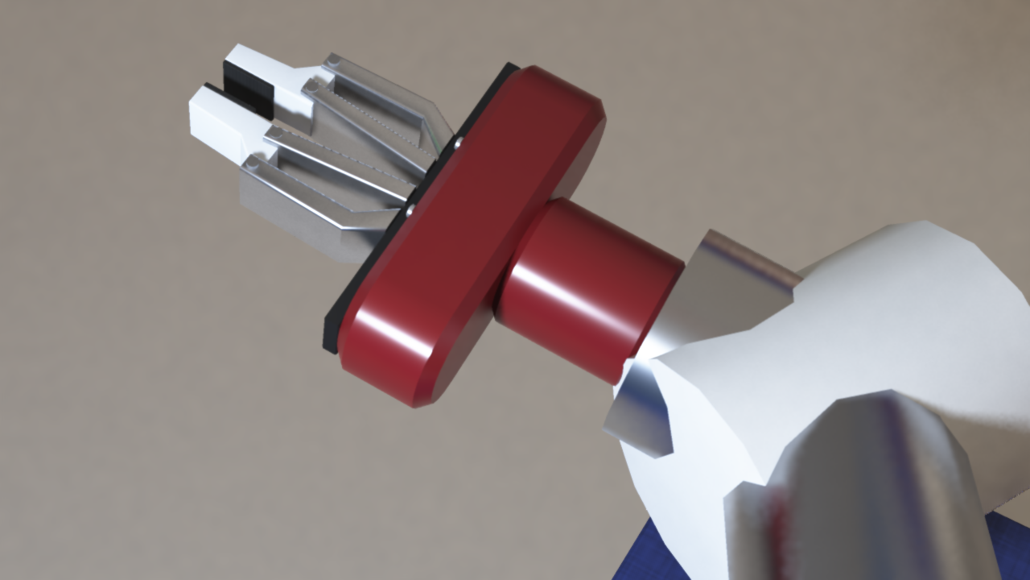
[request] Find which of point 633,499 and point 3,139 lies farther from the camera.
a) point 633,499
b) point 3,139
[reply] b
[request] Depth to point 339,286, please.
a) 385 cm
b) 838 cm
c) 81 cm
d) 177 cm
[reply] d
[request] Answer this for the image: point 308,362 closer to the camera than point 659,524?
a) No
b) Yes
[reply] a
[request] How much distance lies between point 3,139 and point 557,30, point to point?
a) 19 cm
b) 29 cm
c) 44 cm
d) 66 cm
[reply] d
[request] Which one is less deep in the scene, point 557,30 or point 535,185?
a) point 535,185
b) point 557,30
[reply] a
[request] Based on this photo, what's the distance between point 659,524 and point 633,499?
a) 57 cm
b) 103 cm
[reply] b
